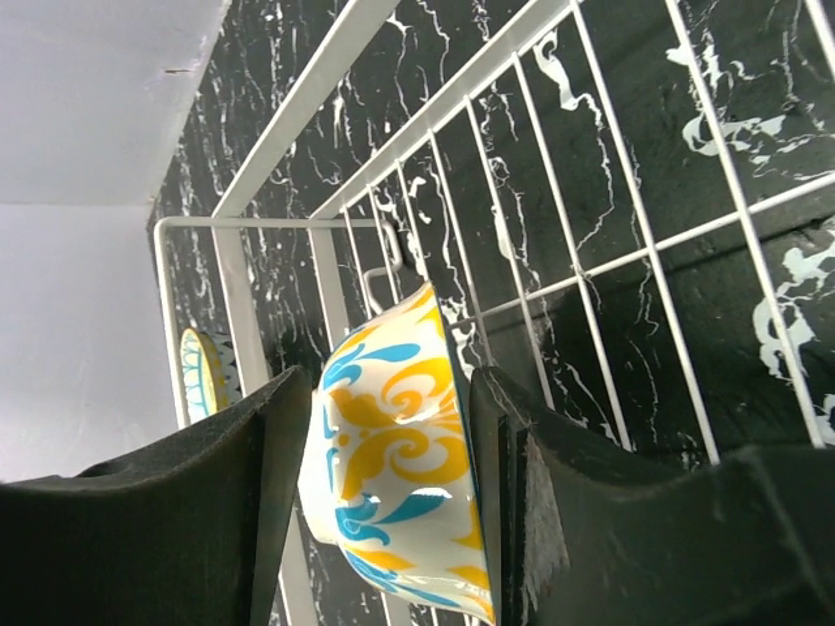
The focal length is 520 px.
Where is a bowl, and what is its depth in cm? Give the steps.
Pixel: (386, 453)
Endpoints: (364, 326), (403, 597)
Apparent span = √((403 − 364)² + (597 − 326)²) = 274 px
Physical span ≈ 8.1 cm
Distance from the camera = focal length × physical span ÷ apparent span = 520 × 8.1 ÷ 274 = 15.4 cm
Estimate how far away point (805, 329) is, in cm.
16.1
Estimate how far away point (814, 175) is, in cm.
15.6
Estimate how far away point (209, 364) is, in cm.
44.3
